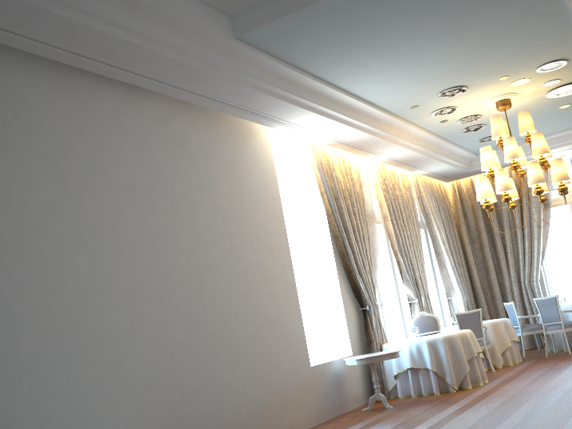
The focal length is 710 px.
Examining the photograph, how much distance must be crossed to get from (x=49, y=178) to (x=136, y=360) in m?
1.90

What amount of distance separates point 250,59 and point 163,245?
2246 millimetres

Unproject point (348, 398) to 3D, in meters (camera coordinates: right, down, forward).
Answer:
(0.91, 2.70, 10.33)

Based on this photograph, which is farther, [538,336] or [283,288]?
[538,336]

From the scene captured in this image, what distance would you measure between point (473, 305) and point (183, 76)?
10.7 metres

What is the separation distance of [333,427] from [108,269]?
3.90m

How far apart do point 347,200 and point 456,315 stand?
9.43ft

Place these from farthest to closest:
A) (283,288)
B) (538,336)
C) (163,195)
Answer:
(538,336) > (283,288) > (163,195)

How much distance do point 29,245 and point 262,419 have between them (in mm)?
3739

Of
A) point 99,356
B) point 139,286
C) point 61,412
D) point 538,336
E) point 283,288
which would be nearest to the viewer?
point 61,412

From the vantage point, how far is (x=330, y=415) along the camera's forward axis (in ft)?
32.0

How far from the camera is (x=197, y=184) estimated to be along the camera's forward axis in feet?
27.2

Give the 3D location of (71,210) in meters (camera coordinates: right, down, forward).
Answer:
(-1.97, -0.03, 6.45)

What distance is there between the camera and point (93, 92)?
23.3 ft

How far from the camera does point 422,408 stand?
30.3 feet

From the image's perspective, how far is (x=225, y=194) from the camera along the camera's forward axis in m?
8.77

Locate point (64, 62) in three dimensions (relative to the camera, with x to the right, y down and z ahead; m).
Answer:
(-2.04, -1.40, 6.51)

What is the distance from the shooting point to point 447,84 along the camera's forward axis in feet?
33.4

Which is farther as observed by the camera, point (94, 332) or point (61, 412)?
point (94, 332)

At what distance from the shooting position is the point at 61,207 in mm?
6353

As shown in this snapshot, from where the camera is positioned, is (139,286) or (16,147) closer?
(16,147)

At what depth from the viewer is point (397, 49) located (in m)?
8.48

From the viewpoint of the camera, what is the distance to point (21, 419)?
545cm
